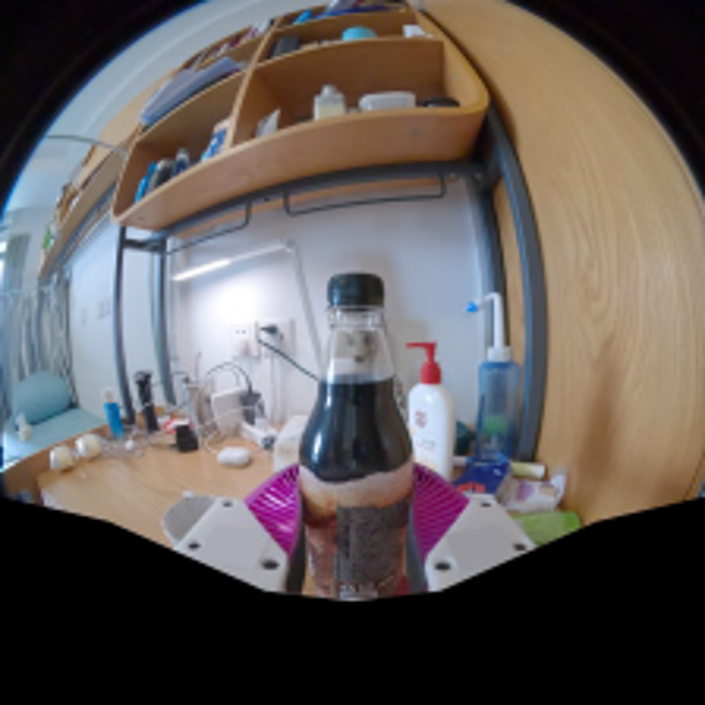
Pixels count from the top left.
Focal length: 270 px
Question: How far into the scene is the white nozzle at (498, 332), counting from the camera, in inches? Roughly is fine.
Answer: ~14 in

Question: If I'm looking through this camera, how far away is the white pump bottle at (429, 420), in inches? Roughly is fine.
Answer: ~13 in

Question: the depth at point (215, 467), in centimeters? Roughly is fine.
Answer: ~41 cm

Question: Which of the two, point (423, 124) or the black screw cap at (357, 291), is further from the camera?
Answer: point (423, 124)

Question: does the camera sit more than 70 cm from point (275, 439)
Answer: no

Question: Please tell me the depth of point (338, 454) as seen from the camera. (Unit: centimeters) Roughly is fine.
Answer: ~10 cm

